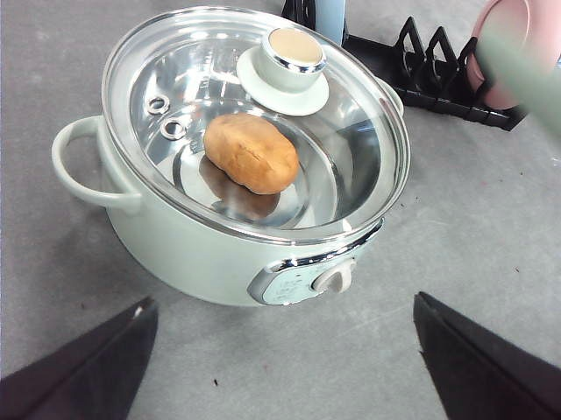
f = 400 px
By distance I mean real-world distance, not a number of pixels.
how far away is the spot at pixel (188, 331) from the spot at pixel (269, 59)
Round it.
9 inches

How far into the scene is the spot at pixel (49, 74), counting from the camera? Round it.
18 inches

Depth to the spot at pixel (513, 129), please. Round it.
27 inches

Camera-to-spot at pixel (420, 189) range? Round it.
21 inches

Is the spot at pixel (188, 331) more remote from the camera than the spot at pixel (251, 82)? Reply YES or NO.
YES

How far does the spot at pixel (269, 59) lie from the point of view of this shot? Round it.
10 inches

